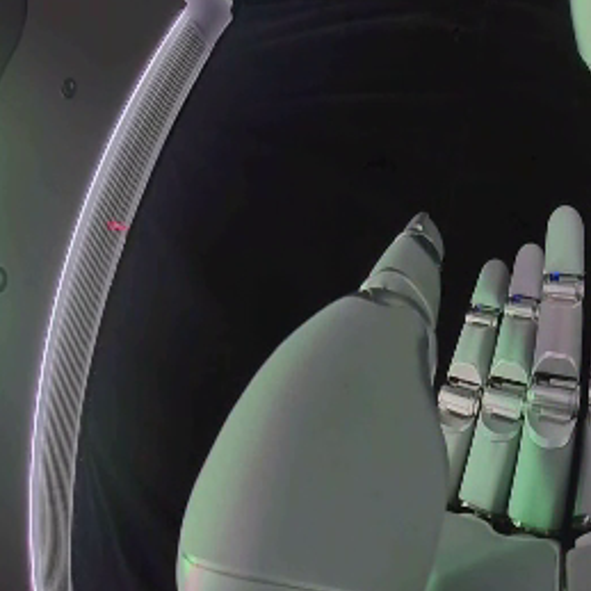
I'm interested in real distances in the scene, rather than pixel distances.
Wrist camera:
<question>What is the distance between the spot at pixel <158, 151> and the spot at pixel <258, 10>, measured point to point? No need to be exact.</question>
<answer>~66 cm</answer>
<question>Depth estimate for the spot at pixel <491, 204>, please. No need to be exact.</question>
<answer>Its depth is about 55 cm.</answer>
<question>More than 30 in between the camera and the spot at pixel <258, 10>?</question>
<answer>Yes</answer>
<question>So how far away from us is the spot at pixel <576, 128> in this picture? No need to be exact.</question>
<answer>Depth: 48 cm.</answer>
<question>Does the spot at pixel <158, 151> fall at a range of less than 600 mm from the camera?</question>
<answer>No</answer>
